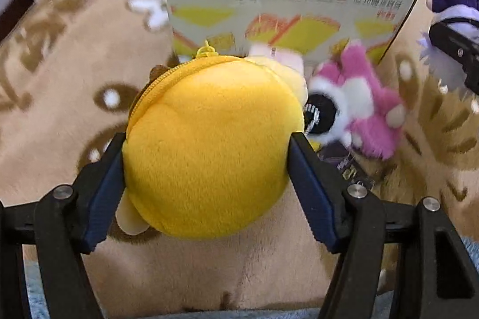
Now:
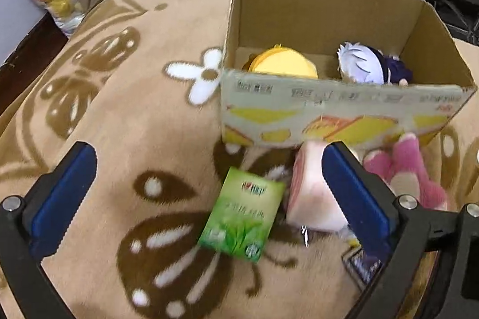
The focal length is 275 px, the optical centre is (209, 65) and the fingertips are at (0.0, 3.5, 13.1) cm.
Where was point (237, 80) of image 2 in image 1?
out of view
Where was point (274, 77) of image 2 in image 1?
out of view
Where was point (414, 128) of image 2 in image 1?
[359, 36]
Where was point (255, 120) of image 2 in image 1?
[198, 22]
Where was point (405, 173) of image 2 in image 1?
[355, 79]
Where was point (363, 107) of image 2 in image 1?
[298, 5]
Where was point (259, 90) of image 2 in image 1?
out of view
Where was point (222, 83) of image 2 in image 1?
out of view
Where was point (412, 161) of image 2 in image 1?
[360, 65]
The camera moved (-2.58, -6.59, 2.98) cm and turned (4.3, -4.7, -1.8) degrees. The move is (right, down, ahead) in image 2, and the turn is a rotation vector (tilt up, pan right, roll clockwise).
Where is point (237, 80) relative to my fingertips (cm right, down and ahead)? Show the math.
In image 1: out of view, so can't triangulate
Depth ≈ 18.9 cm
Right of the camera = (x - centre x) * depth / focal length = (237 - 209) * 18.9 / 275 = 1.9 cm
Down from the camera = (y - centre y) * depth / focal length = (80 - 65) * 18.9 / 275 = 1.0 cm
Offset = (right, down, depth) - fingertips = (1.9, 1.0, 18.9) - (0.0, 3.5, 13.1) = (1.9, -2.5, 5.8) cm
Between the fingers? no
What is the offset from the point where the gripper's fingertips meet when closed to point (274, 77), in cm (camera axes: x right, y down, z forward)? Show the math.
In image 1: out of view, so can't triangulate
Depth ≈ 18.1 cm
Right of the camera = (x - centre x) * depth / focal length = (274 - 209) * 18.1 / 275 = 4.3 cm
Down from the camera = (y - centre y) * depth / focal length = (77 - 65) * 18.1 / 275 = 0.8 cm
Offset = (right, down, depth) - fingertips = (4.3, 0.8, 18.1) - (0.0, 3.5, 13.1) = (4.3, -2.7, 5.0) cm
Between the fingers? no
